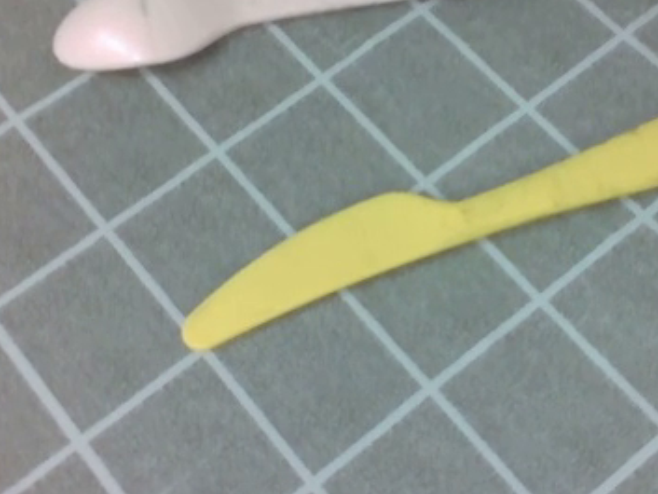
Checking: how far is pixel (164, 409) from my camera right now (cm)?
30.7 cm

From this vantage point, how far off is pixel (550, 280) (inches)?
12.2 in

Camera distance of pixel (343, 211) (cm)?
32.4 cm

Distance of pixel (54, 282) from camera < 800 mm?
yes

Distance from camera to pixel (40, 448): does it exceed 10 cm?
yes

